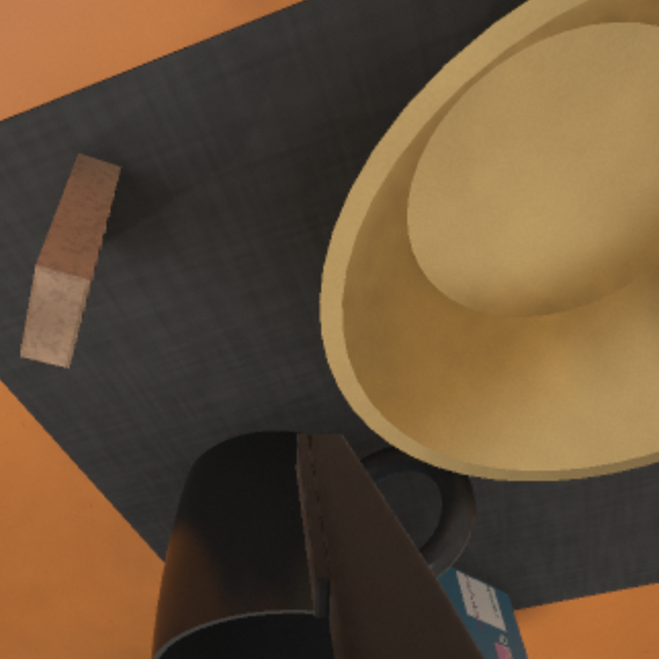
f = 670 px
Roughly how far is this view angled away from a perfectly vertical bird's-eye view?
40°.
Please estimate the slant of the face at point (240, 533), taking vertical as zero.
4°.
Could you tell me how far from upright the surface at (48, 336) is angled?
90°.
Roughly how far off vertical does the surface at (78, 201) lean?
0°.
